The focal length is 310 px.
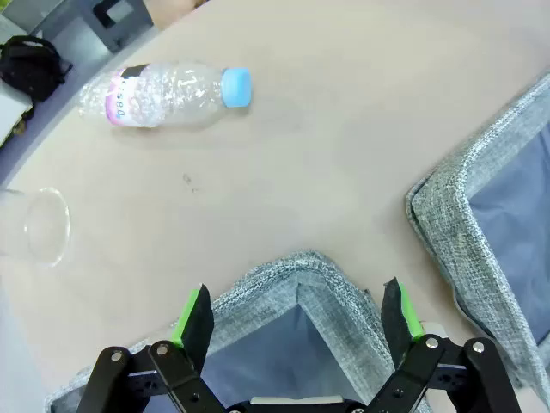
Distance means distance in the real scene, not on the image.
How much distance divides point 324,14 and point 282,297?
0.261m

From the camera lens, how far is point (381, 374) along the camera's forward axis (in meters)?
0.206

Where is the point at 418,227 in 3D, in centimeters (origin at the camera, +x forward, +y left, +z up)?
(22.2, -10.7, -1.2)

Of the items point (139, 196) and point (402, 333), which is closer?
point (402, 333)

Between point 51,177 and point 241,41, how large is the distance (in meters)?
0.259

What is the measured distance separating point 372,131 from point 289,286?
0.139 meters

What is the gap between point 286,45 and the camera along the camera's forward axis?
0.261 metres

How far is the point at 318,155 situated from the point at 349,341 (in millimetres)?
146

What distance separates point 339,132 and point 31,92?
1.936 m

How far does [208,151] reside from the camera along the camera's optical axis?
0.261 meters

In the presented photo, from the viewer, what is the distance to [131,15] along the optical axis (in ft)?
4.234

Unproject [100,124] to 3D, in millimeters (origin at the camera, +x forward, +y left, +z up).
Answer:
(286, 190, 93)

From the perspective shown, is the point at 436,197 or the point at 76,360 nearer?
the point at 436,197

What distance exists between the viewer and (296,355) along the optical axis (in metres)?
0.225

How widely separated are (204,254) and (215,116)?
0.120 m

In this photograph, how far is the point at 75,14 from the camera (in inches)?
59.51

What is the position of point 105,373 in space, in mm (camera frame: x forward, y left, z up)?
(80, 56, -52)

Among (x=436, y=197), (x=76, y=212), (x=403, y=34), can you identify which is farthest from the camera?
(x=76, y=212)

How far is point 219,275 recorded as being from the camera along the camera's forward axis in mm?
249

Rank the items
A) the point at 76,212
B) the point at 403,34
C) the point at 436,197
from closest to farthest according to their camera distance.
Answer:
the point at 436,197
the point at 403,34
the point at 76,212

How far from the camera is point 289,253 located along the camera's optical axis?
0.241 m

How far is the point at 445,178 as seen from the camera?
0.530ft

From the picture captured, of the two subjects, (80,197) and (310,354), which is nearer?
(310,354)
